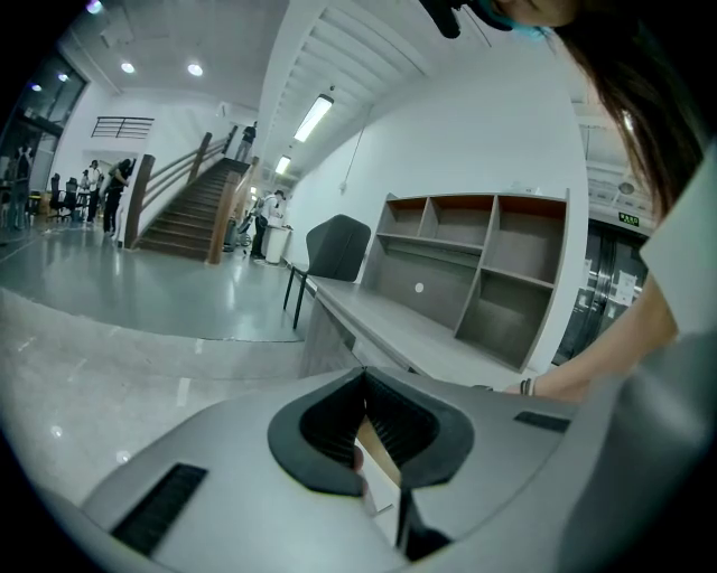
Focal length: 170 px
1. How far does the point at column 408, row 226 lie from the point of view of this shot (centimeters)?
The estimated depth of the point at column 408, row 226 from the camera is 94.8 cm.
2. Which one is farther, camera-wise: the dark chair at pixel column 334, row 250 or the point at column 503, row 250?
Looking at the dark chair at pixel column 334, row 250 and the point at column 503, row 250, the one further back is the dark chair at pixel column 334, row 250.
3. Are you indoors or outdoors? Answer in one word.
Indoors
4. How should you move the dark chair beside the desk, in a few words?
Grip its backrest and slide gently.
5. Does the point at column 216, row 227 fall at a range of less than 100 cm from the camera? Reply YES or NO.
NO
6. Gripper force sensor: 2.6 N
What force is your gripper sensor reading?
It reads 2.6 N.
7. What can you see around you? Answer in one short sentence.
I can see a desk with a shelf unit, a dark chair, a staircase, ceiling lights and several people.
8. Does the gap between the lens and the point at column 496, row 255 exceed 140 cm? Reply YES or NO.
NO
